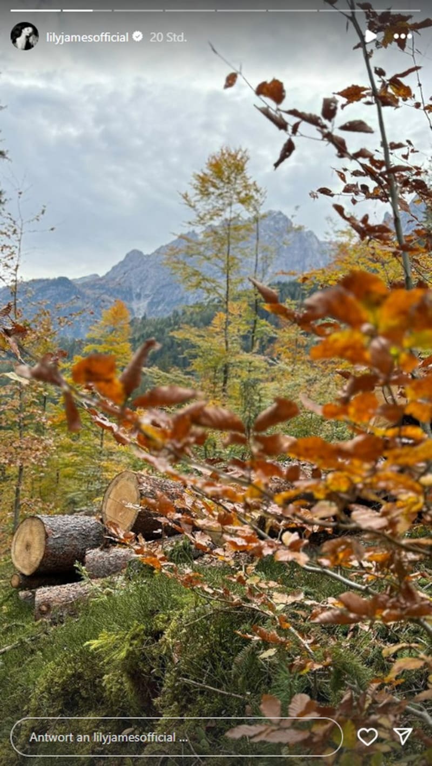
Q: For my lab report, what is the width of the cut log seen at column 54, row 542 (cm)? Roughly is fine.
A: 37 cm
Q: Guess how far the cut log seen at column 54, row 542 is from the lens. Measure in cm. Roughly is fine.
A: 371 cm
